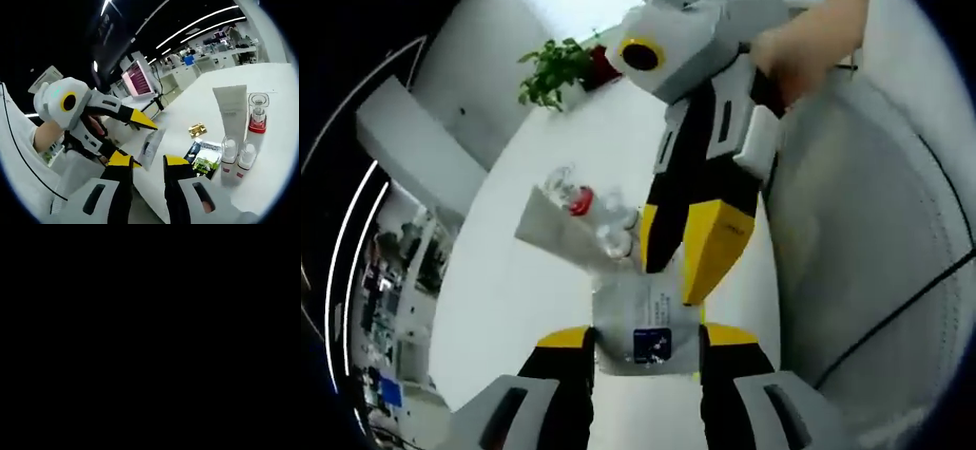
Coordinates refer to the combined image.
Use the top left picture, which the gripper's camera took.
How far is point (101,138) from where the picture was taken in inches? Answer: 5.6
What's the range from the camera to point (148,85) in inches? Answer: 22.5
Is point (80,177) or point (134,91) the nearer one? Answer: point (80,177)
How far is it from point (141,136) over to point (101,138) in inches? Answer: 15.9
Please report the distance between the lens and point (141,136). I need it in inches. Answer: 21.0
